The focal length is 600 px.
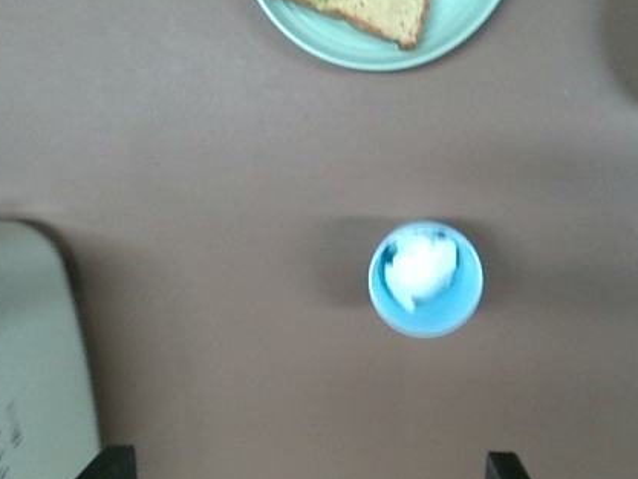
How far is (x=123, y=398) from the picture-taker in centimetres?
53.4

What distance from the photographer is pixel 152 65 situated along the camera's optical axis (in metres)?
0.472

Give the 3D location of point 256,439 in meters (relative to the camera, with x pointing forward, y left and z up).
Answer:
(0.529, 0.056, -0.180)

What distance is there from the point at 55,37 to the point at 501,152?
1.175 feet

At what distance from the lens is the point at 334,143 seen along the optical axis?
469 mm

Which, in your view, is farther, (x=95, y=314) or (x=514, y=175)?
(x=95, y=314)

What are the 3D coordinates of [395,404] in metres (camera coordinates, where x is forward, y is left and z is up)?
(0.508, -0.067, -0.144)

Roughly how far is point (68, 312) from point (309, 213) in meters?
0.214

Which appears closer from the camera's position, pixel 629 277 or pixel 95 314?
pixel 629 277

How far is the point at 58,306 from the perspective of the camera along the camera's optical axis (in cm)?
48.1

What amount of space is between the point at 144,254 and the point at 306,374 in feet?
0.559

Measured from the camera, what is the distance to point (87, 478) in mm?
132

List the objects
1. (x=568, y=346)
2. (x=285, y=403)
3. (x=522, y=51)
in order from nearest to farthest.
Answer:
(x=522, y=51), (x=568, y=346), (x=285, y=403)

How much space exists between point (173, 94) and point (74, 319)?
202 mm

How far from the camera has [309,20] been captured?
1.456 feet

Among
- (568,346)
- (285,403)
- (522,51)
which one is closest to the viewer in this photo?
(522,51)

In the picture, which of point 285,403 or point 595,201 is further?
point 285,403

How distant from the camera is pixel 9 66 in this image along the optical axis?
48.4 centimetres

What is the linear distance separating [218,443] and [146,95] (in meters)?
0.305

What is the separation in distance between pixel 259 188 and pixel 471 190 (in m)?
0.170

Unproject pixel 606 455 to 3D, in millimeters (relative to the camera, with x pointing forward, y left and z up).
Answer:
(496, -251, -188)

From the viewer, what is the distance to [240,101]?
1.542 feet

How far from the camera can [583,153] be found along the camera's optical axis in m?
0.449
